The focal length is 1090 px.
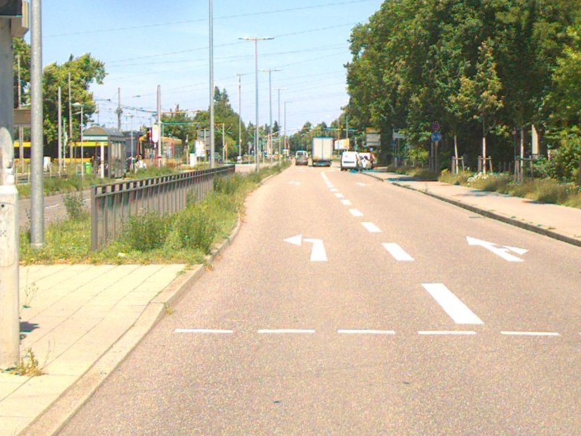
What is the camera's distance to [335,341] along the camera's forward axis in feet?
29.4

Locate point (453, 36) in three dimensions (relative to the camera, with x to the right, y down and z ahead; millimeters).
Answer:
(8952, -9466, 58926)

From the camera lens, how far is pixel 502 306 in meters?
11.0

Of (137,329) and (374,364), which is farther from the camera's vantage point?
(137,329)

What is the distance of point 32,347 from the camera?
8.46m

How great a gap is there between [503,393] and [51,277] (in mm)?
6990

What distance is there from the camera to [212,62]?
41.2 metres

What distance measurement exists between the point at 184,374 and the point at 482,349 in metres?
2.41

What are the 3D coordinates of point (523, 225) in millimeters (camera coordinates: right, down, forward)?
(5099, 166, 23690)

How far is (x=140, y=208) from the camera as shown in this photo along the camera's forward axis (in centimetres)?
1864

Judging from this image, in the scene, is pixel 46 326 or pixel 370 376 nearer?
pixel 370 376

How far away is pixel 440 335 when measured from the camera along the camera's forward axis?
30.3 feet

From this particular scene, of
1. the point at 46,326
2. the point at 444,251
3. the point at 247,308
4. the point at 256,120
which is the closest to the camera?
the point at 46,326

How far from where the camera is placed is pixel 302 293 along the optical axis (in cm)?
1207

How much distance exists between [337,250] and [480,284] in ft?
15.8

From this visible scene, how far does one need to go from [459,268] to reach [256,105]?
186ft

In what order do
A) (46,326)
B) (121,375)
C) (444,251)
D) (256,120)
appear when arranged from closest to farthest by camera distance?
(121,375), (46,326), (444,251), (256,120)

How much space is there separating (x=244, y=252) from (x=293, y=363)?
9054mm

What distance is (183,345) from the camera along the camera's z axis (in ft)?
28.9

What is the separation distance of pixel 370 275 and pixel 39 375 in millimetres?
7150

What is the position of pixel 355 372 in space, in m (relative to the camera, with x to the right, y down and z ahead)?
(0.46, 1.03, 7.74)

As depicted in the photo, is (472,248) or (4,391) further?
(472,248)

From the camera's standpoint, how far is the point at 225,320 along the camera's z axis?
10110 mm
